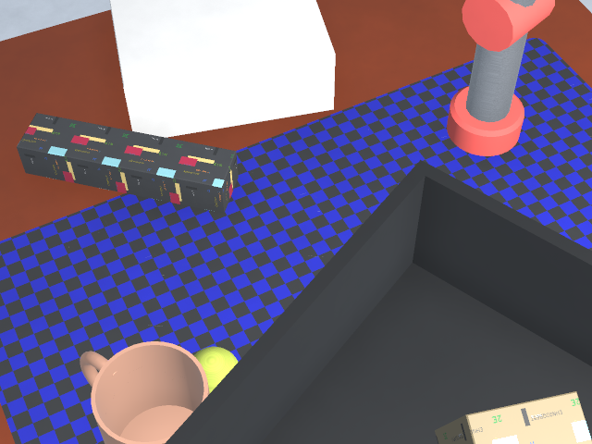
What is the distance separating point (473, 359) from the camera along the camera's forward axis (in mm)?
795

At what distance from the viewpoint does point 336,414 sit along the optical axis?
76.6cm

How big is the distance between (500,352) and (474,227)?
11.2 cm

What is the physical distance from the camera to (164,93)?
0.907 m

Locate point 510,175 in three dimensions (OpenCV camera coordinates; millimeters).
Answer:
(202, -44, 919)

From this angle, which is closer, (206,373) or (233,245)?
(206,373)

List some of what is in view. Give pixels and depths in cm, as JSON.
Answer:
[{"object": "mug", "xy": [143, 391], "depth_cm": 74.6}]

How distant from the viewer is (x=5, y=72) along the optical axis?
39.84 inches

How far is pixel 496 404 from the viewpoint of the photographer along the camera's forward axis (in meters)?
0.770

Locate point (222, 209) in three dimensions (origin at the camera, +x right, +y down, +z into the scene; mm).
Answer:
(-67, -11, 889)

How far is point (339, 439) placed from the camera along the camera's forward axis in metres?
0.753

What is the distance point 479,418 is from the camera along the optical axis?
56.9 centimetres

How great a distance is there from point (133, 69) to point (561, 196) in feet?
1.355

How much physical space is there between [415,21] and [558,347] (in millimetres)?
417

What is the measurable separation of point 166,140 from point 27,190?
0.142 metres

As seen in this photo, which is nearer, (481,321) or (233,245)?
(481,321)

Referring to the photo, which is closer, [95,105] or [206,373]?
[206,373]

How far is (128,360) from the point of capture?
2.308ft
